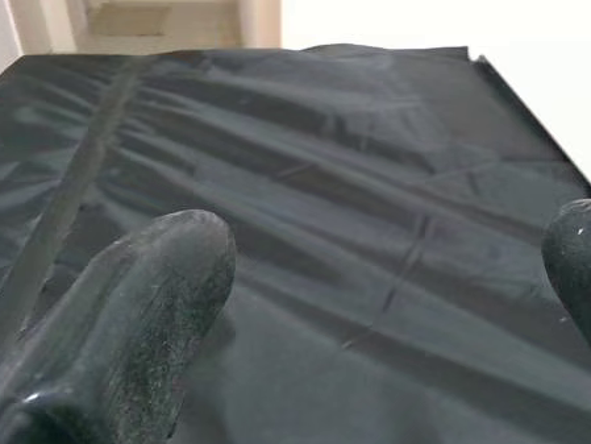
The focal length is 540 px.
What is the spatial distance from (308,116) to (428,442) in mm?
285

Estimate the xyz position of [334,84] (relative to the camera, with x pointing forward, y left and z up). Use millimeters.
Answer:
(474, -35, 123)

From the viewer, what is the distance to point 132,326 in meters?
0.067

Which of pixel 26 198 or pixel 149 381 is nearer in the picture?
pixel 149 381

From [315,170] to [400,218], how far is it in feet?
0.236

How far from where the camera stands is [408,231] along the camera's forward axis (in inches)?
11.79

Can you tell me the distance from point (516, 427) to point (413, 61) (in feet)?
1.413

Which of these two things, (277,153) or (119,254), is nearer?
(119,254)

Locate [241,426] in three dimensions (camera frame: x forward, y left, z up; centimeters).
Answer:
(19.6, 1.9, -7.3)

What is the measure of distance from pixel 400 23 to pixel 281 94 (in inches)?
9.17

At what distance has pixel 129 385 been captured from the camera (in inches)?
2.61

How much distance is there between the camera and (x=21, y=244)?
0.946 feet

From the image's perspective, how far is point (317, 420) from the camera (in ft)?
0.651

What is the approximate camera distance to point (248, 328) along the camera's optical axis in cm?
23.4

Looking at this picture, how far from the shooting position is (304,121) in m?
0.415

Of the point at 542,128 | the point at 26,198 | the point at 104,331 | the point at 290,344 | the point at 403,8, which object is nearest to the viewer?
the point at 104,331

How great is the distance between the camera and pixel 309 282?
0.260 metres

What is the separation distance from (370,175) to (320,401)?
182 millimetres

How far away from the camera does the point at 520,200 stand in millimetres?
332

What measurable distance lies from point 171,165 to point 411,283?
18.1 cm

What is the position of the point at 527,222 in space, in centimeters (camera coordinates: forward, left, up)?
(31.2, -14.0, 0.0)

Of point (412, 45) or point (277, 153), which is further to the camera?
point (412, 45)

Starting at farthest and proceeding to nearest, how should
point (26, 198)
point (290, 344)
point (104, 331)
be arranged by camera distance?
point (26, 198) > point (290, 344) > point (104, 331)
